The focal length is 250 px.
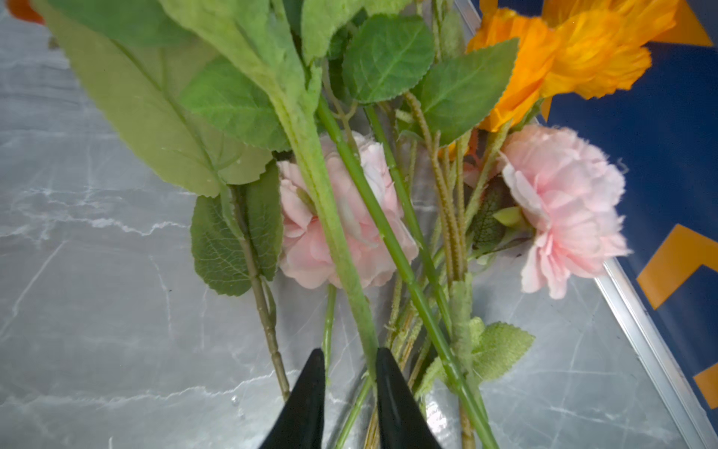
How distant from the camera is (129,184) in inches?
5.55

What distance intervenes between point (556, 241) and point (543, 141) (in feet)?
0.130

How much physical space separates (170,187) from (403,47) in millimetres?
139

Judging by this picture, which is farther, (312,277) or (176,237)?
(176,237)

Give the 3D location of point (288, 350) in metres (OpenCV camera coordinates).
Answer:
(-0.034, 0.069, 0.138)

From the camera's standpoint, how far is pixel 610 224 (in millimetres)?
97

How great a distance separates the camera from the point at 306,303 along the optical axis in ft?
0.463

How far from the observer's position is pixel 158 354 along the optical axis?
0.441 feet

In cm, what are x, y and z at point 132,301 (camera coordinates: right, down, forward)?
(-11.8, 4.3, 13.6)

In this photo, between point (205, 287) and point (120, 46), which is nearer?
point (120, 46)

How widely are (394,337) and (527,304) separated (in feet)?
0.282

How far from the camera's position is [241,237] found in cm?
11.5

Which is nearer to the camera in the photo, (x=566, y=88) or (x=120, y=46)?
(x=120, y=46)

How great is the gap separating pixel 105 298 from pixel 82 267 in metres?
0.020

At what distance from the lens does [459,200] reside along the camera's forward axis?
0.105 m

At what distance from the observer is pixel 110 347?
133mm

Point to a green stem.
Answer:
[361, 322]

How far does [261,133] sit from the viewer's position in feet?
0.301
